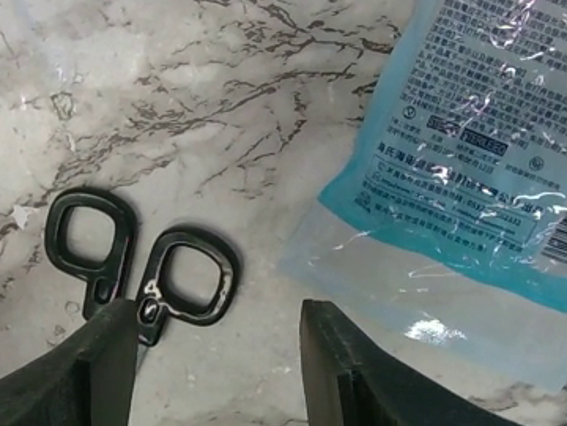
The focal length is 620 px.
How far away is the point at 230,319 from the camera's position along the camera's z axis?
208mm

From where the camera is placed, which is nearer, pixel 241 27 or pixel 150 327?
pixel 241 27

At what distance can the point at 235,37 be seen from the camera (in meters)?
0.181

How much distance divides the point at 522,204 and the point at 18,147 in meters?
0.157

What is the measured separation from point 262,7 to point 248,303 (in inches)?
3.66

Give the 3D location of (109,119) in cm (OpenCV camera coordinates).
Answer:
(-5.5, -3.0, 19.4)

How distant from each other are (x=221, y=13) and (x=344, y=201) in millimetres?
65

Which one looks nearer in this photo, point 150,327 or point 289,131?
point 289,131

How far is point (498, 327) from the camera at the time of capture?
0.612 ft

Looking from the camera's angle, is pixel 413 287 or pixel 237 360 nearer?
pixel 413 287

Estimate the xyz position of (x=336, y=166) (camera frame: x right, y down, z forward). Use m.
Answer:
(0.016, -0.014, 0.188)

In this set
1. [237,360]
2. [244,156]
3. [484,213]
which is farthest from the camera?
[237,360]

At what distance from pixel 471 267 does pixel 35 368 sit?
0.123 m

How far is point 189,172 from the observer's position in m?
0.196

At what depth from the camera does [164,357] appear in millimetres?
217

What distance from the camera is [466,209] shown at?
17.1 cm

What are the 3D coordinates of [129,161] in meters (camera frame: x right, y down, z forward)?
(-0.049, -0.016, 0.198)

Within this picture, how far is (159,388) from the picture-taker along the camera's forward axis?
0.221 metres

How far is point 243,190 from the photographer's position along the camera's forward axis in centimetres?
19.4

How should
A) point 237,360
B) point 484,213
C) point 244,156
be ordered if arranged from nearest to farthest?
1. point 484,213
2. point 244,156
3. point 237,360

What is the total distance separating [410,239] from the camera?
0.581 ft

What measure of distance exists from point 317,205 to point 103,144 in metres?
0.072

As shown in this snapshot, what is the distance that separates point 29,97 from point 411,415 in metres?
0.166
